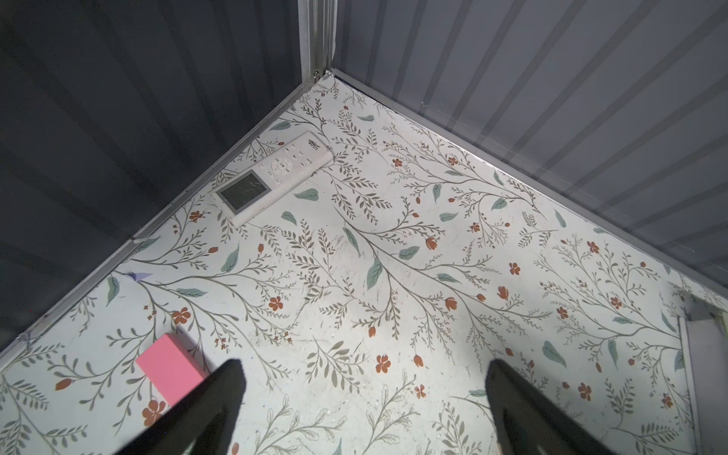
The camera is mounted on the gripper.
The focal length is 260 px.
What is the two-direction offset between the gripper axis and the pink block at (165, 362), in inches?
Left by 6.9 in and down by 4.4 in.

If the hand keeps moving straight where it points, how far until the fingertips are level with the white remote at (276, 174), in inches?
9.9 in.

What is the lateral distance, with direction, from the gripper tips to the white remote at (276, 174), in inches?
Left by 4.3 in.

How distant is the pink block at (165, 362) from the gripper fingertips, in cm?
22.6 cm.

